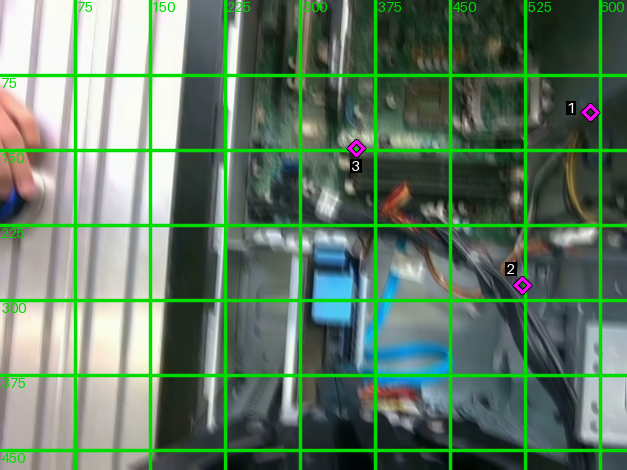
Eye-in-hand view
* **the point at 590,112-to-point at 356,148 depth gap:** 7.2cm
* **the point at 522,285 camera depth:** 31.5cm
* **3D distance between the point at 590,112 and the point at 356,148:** 18.0cm
